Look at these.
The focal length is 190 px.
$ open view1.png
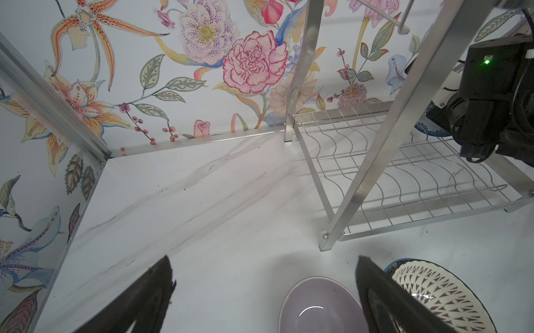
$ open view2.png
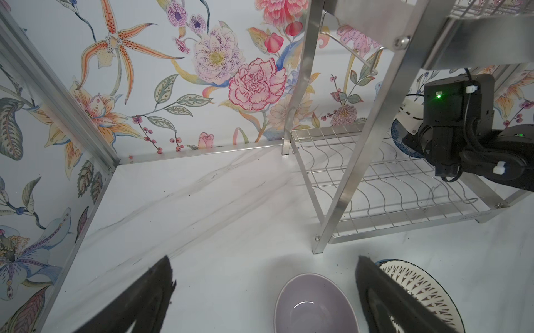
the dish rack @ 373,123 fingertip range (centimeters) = 14.9
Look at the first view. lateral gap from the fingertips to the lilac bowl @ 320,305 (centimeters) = right: 8.8
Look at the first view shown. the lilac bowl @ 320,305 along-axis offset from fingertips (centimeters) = 10.0
